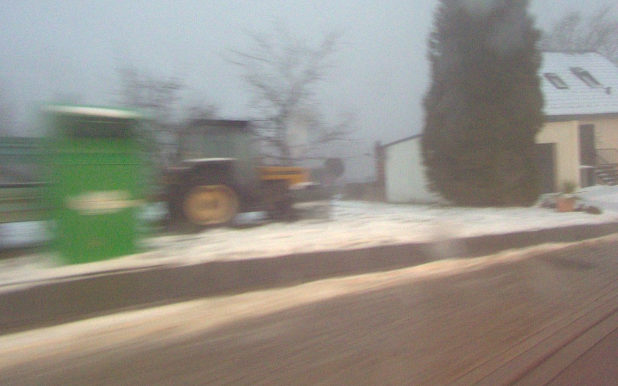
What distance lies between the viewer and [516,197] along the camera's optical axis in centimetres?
1374

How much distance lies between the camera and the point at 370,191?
84.0 feet

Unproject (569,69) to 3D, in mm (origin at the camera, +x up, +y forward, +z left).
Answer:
(7151, 25001, -15722)

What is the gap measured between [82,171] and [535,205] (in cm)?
1292

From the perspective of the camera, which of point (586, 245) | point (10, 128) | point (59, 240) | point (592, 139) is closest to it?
point (59, 240)

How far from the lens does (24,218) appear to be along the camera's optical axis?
6510mm

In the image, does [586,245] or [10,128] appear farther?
[10,128]

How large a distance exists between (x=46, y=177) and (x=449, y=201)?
15.4m

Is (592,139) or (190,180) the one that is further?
(592,139)

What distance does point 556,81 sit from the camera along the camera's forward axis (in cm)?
2374

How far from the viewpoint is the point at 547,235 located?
8.15 m

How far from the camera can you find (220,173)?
8.77 meters

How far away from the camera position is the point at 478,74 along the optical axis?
44.1 ft

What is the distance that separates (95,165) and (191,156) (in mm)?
3106

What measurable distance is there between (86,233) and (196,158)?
10.5ft

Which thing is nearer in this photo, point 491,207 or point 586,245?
point 586,245

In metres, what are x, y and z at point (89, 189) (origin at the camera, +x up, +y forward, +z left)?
(0.06, 5.69, 2.85)

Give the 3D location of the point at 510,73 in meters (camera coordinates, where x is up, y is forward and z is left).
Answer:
(3.66, 13.23, -6.38)

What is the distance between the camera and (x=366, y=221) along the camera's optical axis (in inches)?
373

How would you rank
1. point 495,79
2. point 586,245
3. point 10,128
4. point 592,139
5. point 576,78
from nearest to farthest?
point 586,245
point 10,128
point 495,79
point 592,139
point 576,78

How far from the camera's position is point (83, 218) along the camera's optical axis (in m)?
5.63

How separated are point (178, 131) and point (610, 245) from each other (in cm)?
881

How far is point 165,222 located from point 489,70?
10.9 metres
